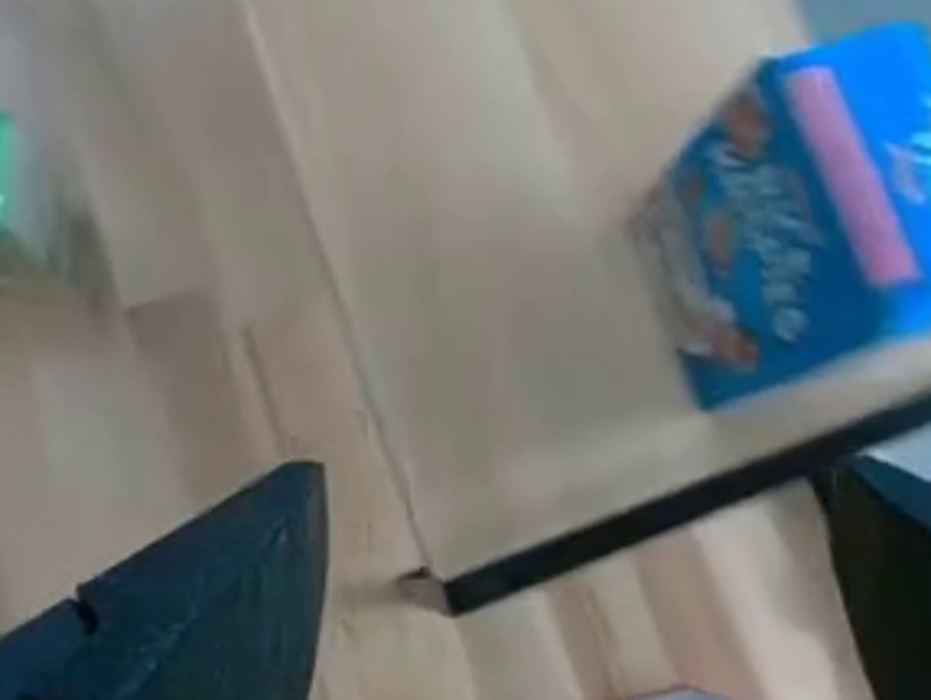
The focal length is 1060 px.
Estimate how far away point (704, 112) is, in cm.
37.5
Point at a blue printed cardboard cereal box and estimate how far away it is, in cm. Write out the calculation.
Location: (821, 236)
Edge pixels: (763, 64), (864, 346)
Span in pixels = sqrt((864 - 763)^2 + (346 - 64)^2) = 300 px
Physical span ≈ 6.8 cm
Depth = focal length * physical span / span in pixels = 1060 * 6.8 / 300 = 24.0 cm
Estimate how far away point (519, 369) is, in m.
0.34
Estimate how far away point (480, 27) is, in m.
0.37
